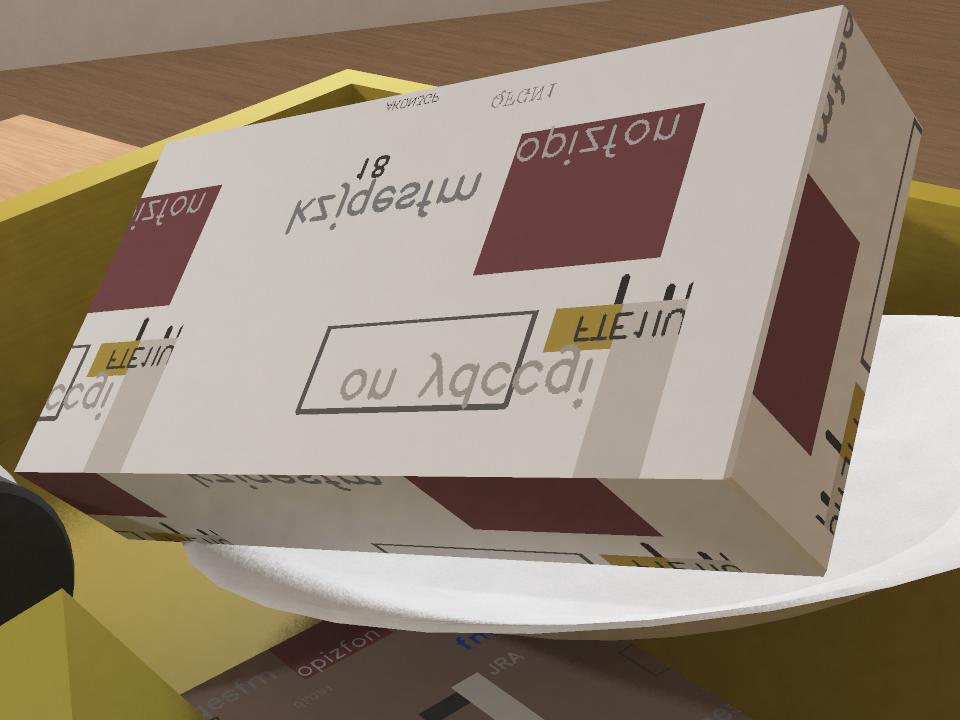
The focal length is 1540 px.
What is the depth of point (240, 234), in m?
0.34
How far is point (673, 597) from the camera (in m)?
0.32
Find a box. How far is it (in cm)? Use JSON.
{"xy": [508, 315], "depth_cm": 27.2}
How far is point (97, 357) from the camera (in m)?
0.34
